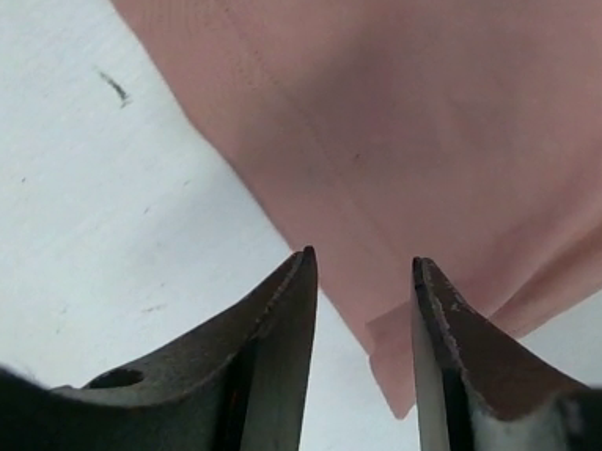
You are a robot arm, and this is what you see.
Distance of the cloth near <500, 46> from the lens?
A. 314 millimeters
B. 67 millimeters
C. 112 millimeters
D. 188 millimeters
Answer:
D. 188 millimeters
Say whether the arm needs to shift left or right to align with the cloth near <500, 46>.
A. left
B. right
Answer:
B. right
